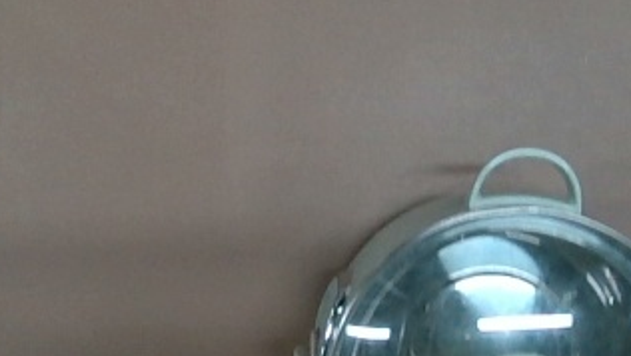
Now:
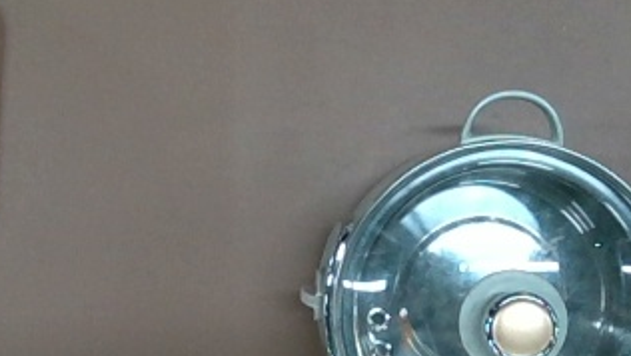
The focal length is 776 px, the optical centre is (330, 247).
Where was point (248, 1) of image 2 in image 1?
[241, 26]
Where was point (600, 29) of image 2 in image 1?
[626, 61]
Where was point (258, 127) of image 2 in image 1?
[251, 164]
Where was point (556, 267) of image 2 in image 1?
[569, 325]
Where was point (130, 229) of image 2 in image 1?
[116, 270]
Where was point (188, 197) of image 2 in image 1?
[177, 237]
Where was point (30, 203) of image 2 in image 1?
[10, 241]
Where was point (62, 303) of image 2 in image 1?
[45, 346]
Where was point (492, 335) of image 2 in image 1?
out of view
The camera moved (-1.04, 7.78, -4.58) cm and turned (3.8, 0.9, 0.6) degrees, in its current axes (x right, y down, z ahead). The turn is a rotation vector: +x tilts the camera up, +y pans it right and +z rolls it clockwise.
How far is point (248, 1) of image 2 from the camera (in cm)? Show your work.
Same point in image 1: (241, 26)
Lens distortion: small
Without the rotation = (241, 26) rotated by (-3.8, -0.9, -0.6) degrees = (228, 81)
Parallax in y = 81 − 1 = 80 px
Pixels from centre = 81 − 247 = -166 px
Depth = (focal length × move down − pixels from centre × move ahead) ÷ parallax = (776 × 7.78 − (-166) × (-4.58)) ÷ 80 = (6037.28 − 760.28) ÷ 80 = 5277 ÷ 80 = 66.0 cm
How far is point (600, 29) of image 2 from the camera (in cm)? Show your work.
Same point in image 1: (626, 61)
Lens distortion: small
Without the rotation = (626, 61) rotated by (-3.8, -0.9, -0.6) degrees = (607, 113)
Parallax in y = 113 − 29 = 84 px
Pixels from centre = 113 − 247 = -134 px
Depth = (focal length × move down − pixels from centre × move ahead) ÷ parallax = (776 × 7.78 − (-134) × (-4.58)) ÷ 84 = (6037.28 − 613.72) ÷ 84 = 5423.56 ÷ 84 = 64.6 cm
